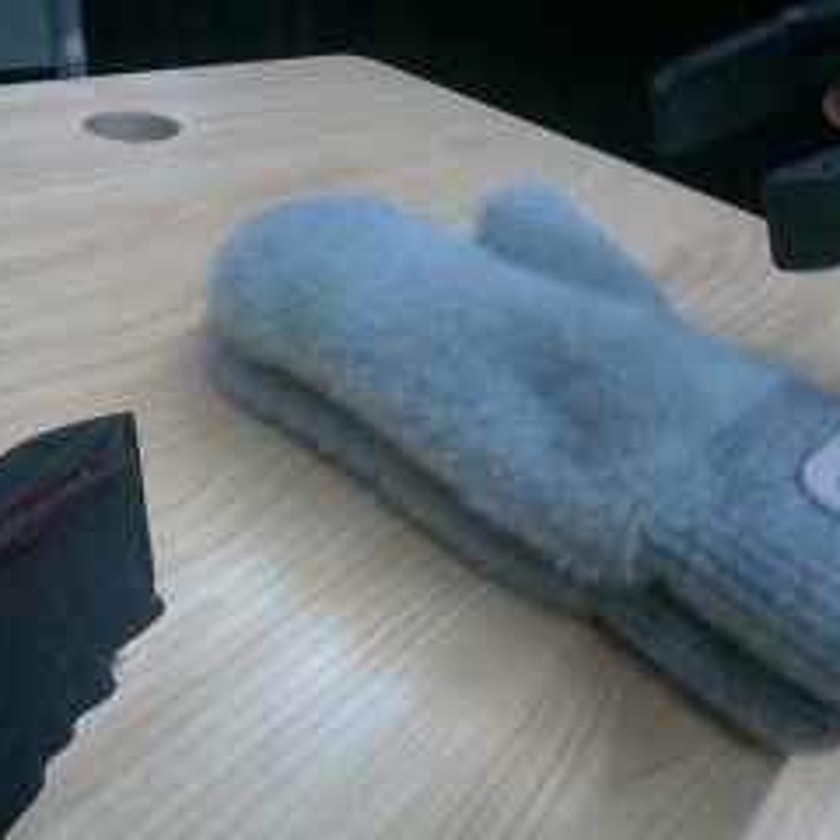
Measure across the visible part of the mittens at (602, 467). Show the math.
Actual size ≈ 8.0 cm
Edge pixels: (519, 591), (695, 330)
Apparent size = √((695 − 519)² + (591 − 330)²) = 315 px
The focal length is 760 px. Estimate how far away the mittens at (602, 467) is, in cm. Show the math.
Distance from the camera = focal length × actual size ÷ apparent size = 760 × 8.0 ÷ 315 = 19.3 cm
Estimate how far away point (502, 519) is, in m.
0.182
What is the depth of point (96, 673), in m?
0.077
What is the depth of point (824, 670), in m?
0.146
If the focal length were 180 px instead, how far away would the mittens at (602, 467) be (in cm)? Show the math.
Distance from the camera = focal length × actual size ÷ apparent size = 180 × 8.0 ÷ 315 = 4.6 cm
